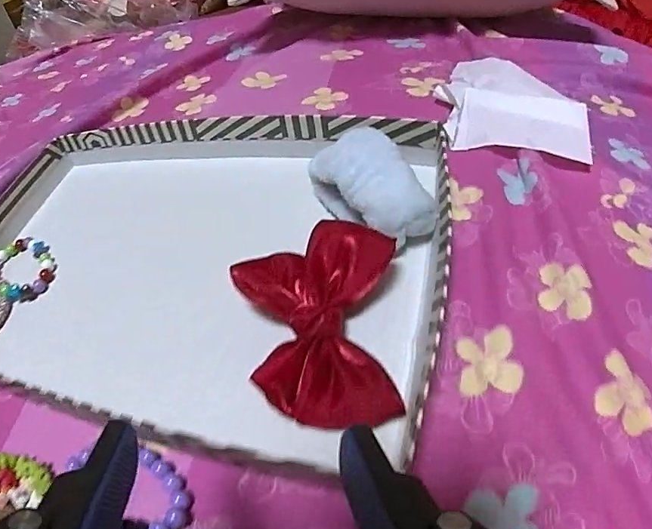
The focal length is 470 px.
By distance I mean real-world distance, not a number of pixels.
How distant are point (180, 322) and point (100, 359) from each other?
51 mm

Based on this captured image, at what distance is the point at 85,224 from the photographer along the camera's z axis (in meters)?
0.318

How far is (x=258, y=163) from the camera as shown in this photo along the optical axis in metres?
0.336

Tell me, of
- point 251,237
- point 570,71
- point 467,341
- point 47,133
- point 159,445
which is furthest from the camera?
point 47,133

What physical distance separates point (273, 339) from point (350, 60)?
0.346 metres

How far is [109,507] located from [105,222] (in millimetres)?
277

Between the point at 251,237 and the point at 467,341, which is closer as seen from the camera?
the point at 467,341

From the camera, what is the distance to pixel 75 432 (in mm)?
204

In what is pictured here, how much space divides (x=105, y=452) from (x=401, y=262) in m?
0.198

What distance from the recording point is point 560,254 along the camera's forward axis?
9.54 inches

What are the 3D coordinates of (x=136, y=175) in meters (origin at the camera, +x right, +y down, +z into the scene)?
(-0.152, -0.076, 0.352)

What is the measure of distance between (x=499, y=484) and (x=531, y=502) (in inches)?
0.68

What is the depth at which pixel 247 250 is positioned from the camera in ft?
0.909

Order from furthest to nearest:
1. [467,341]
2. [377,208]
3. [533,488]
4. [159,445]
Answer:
[377,208] → [467,341] → [159,445] → [533,488]

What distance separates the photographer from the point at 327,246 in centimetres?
23.4

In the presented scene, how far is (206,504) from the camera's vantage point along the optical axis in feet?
0.580

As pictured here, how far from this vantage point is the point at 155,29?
0.678 meters

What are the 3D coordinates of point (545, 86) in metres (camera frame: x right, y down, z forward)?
(0.210, -0.166, 0.374)

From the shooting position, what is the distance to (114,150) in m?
0.361

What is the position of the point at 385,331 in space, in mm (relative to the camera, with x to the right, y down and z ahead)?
(30, 33, 229)

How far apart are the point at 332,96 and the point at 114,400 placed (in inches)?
12.45

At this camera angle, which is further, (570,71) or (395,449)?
(570,71)

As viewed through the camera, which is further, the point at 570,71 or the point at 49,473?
the point at 570,71
